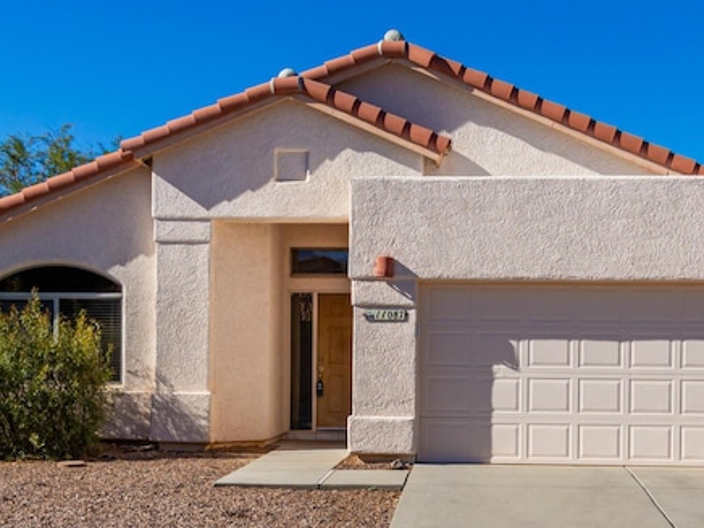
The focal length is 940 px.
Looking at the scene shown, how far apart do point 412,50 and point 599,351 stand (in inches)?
214

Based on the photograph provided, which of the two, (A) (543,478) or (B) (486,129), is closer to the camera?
(A) (543,478)

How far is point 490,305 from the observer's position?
35.8 feet

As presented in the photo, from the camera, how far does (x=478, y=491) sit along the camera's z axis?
9485 mm

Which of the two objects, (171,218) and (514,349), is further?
(171,218)

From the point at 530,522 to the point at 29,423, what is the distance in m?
6.79

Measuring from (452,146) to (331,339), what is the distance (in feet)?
11.0

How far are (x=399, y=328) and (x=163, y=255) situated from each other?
3757 millimetres

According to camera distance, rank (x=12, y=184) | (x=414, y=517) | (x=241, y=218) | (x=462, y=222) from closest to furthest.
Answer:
(x=414, y=517), (x=462, y=222), (x=241, y=218), (x=12, y=184)

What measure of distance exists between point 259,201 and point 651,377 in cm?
548

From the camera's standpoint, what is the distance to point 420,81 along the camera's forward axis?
13849 mm

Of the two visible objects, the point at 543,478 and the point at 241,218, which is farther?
the point at 241,218

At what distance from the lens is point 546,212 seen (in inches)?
420

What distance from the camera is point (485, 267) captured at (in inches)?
422

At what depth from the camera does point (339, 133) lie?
1243 cm

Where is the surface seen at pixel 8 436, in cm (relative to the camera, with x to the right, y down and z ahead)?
(-431, 217, 1221)

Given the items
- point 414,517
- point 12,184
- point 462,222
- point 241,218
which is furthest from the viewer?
point 12,184

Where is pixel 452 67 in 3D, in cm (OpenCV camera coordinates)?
(146, -285, 1350)

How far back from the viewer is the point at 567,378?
10.7 meters

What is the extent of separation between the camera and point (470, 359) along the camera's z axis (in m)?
10.9

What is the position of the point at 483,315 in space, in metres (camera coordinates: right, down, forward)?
(1.53, 0.60, 10.92)

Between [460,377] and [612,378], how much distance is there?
1744 mm

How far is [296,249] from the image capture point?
1406 centimetres
